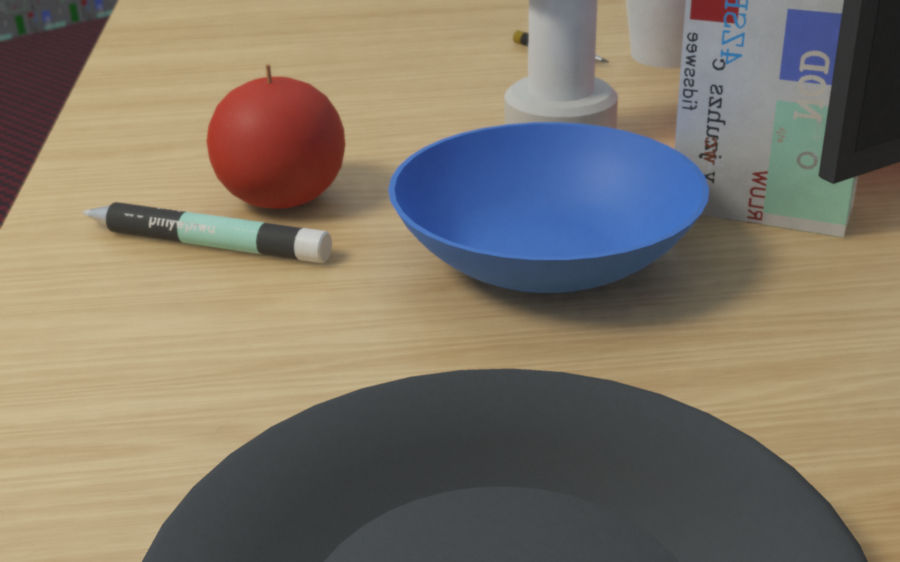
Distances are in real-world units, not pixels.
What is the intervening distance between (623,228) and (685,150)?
0.055 m

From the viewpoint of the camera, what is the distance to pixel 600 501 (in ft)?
1.383

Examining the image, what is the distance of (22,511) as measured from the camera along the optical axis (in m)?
0.433

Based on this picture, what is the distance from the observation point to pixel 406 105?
0.780 m

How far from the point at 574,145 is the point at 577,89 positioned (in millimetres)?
60

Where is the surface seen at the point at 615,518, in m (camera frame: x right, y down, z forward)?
(0.060, 0.086, 0.414)

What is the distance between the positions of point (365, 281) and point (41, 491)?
0.635 feet

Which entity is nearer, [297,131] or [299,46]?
[297,131]

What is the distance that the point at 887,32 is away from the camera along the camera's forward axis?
0.419m

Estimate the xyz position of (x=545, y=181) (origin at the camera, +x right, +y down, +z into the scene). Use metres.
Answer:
(0.053, -0.055, 0.635)

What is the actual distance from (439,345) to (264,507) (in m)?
0.139

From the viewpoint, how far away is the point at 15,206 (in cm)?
66.2

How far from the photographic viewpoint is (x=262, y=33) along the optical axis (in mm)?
927

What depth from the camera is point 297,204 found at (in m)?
0.635

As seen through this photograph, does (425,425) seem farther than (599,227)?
No

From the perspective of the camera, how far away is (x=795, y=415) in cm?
47.0
